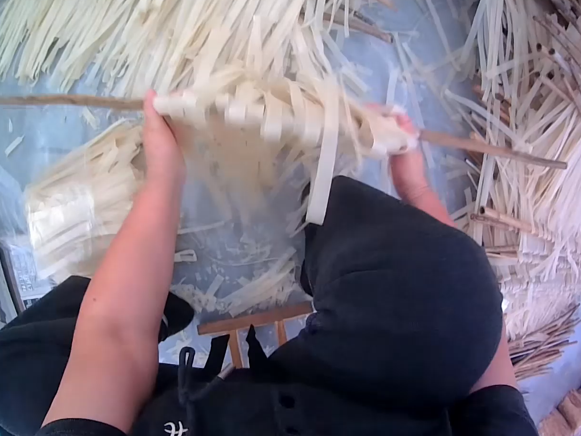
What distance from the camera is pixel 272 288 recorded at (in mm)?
644

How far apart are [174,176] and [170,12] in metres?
0.395

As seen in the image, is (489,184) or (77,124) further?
(489,184)

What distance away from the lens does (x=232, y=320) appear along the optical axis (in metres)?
0.636

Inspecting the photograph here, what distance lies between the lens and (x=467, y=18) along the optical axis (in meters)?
0.576

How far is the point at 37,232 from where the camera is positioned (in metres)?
0.435

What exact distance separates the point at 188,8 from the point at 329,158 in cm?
44.7

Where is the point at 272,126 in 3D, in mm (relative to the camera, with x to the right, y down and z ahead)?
(-19, -98, 304)

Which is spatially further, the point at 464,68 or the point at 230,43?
the point at 464,68

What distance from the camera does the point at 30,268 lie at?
51.5cm

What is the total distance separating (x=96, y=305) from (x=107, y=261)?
5.5 centimetres

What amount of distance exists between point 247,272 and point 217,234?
10.7 cm

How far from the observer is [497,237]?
596 mm

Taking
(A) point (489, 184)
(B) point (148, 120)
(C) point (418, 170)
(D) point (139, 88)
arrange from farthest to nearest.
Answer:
(A) point (489, 184), (D) point (139, 88), (C) point (418, 170), (B) point (148, 120)

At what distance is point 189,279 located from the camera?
2.031 ft

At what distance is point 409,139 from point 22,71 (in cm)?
89.6

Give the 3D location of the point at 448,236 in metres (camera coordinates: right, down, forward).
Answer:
(0.123, 0.016, 0.204)

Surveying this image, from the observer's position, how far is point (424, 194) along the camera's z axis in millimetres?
377

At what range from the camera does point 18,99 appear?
30.5cm

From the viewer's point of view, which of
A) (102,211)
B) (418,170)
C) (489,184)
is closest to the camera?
(418,170)

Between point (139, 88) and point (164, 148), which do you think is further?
point (139, 88)

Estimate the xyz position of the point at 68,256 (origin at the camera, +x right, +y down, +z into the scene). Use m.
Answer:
(-0.444, 0.087, 0.466)

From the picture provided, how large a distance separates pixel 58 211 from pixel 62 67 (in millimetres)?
366
